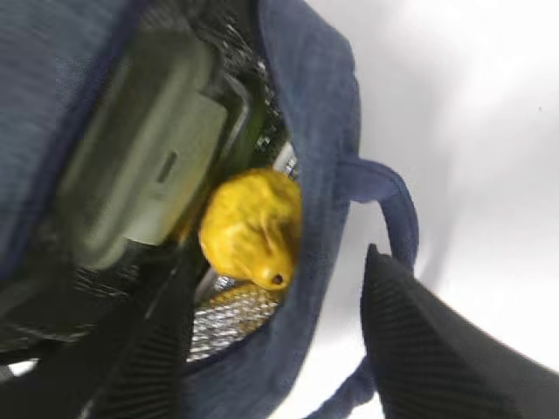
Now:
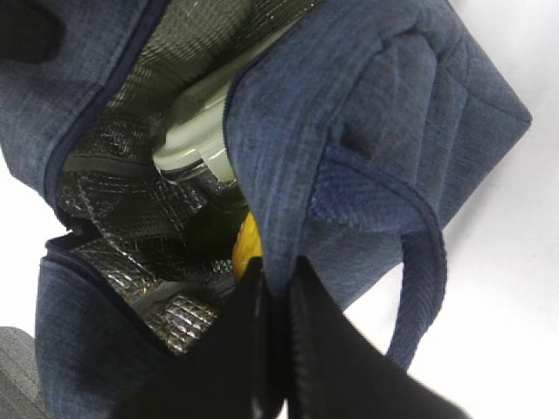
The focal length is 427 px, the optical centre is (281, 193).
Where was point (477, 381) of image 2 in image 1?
out of view
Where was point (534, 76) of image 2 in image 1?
out of view
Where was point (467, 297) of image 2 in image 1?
out of view
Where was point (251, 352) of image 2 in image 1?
on the gripper
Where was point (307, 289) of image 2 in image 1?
on the gripper
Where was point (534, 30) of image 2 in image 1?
out of view
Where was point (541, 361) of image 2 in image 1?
out of view
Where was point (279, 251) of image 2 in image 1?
moved
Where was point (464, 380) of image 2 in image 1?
out of view
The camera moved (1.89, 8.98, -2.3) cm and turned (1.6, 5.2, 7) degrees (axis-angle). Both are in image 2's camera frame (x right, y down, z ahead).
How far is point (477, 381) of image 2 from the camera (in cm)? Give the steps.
Match in image 1: out of view, so can't triangulate
Depth ≈ 24.8 cm
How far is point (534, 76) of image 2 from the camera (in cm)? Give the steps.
Match in image 1: out of view, so can't triangulate
Depth ≈ 26.3 cm
